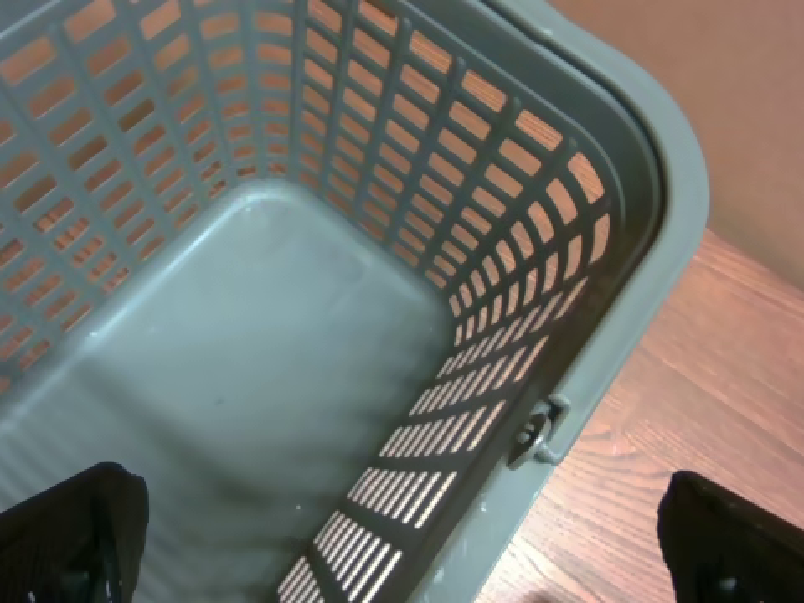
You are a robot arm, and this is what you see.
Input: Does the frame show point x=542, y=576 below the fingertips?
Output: Yes
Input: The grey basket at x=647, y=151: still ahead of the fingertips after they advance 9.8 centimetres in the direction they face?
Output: Yes
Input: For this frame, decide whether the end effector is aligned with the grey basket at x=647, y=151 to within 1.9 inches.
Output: No
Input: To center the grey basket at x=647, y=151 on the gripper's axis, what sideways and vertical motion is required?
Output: 10.2 centimetres to the right, then 3.1 centimetres up
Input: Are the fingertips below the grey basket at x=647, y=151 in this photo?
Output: Yes
